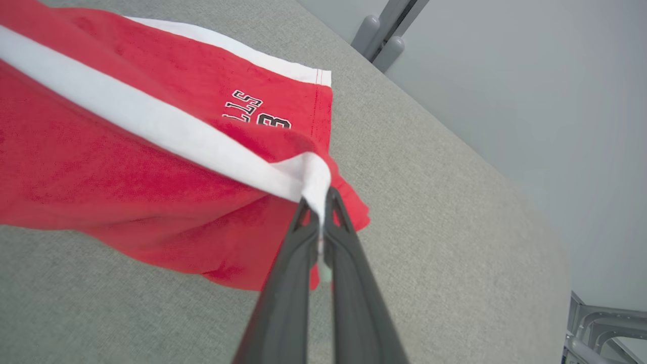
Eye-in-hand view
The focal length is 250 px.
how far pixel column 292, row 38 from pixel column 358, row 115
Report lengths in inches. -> 4.7 in
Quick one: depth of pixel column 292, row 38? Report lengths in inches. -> 11.2 in
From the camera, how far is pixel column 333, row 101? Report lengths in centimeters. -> 27.0 cm
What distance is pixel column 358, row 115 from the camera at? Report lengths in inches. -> 10.9 in
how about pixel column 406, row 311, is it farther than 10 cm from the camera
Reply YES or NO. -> YES
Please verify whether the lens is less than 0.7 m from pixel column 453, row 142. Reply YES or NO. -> YES
